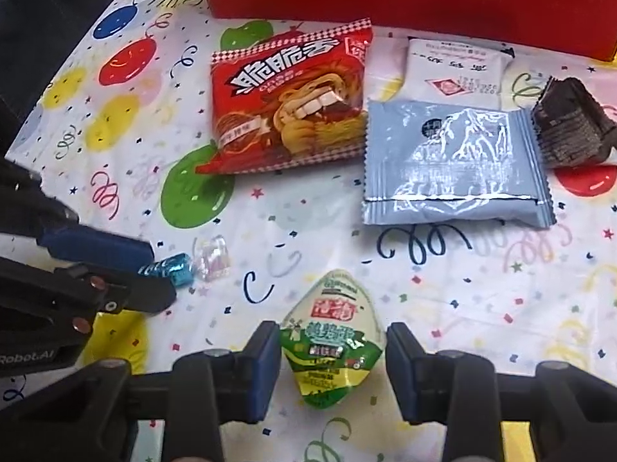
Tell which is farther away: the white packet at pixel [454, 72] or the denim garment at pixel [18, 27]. It's the denim garment.
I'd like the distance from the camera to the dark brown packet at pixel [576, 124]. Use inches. 7.8 in from the camera.
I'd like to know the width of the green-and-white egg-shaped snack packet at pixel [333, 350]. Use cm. Something like 3.3 cm.
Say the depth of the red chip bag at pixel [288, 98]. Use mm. Somewhere near 223 mm.
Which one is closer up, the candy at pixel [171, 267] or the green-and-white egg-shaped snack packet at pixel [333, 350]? The green-and-white egg-shaped snack packet is closer.
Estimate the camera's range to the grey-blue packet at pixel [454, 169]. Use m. Estimated at 0.201 m.
